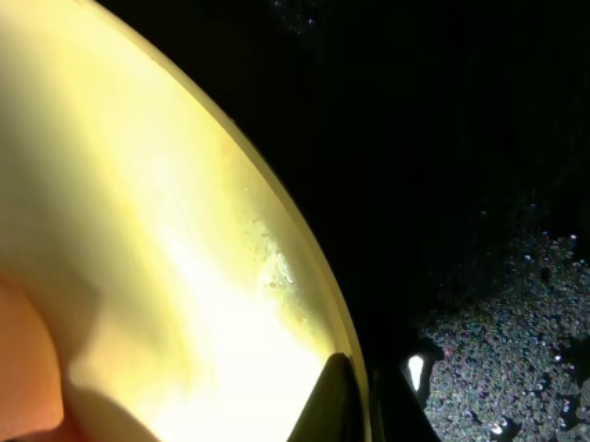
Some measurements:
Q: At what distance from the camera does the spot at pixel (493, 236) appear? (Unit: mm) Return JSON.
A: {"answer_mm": 82}
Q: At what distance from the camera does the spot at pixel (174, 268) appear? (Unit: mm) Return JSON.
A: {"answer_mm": 102}
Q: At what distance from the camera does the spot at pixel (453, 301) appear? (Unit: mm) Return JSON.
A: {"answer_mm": 89}
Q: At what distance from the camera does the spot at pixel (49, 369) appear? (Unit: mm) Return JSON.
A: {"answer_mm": 125}
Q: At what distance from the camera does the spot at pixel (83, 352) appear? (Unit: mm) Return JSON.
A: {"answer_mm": 121}
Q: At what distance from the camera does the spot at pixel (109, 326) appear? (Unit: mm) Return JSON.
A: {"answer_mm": 115}
